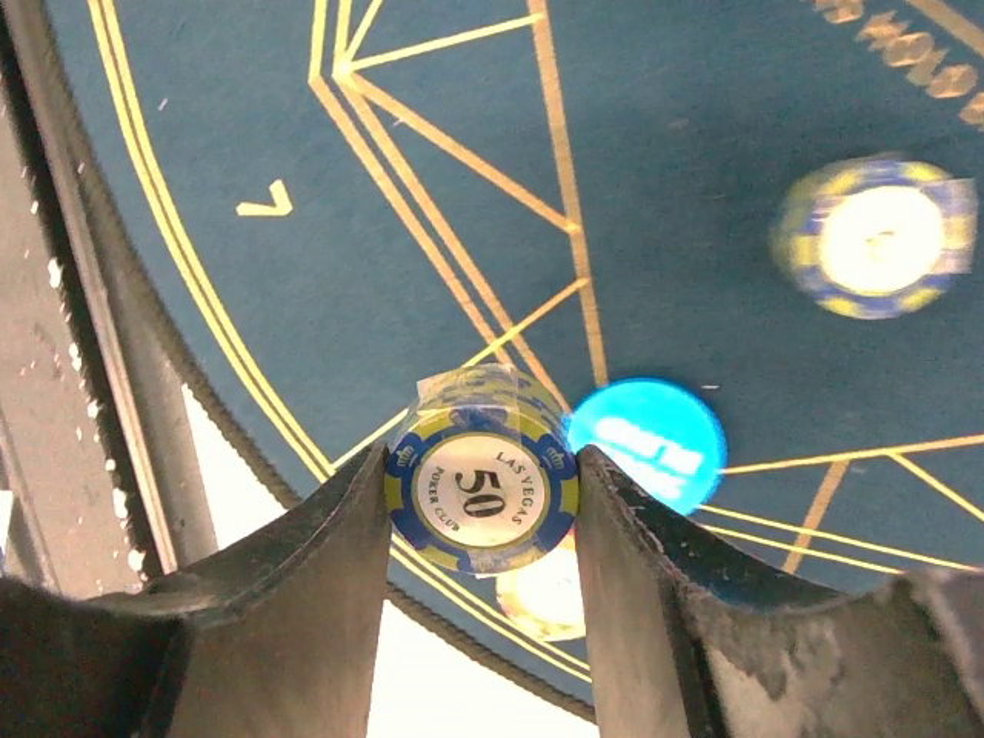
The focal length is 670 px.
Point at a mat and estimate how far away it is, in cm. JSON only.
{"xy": [751, 93], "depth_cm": 18.2}
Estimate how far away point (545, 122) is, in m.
0.192
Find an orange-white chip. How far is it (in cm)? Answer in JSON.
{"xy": [538, 597], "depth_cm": 21.9}
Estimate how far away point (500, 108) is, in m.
0.192
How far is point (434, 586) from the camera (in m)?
0.244
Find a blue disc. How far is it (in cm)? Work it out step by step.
Position in the image: (646, 443)
Edge pixels: (589, 397), (723, 475)
Span in the image = sqrt((723 - 589)^2 + (475 - 397)^2) = 155 px
Real span ≈ 5.0 cm
Depth = focal length * real span / span in the image = 670 * 5.0 / 155 = 21.6 cm
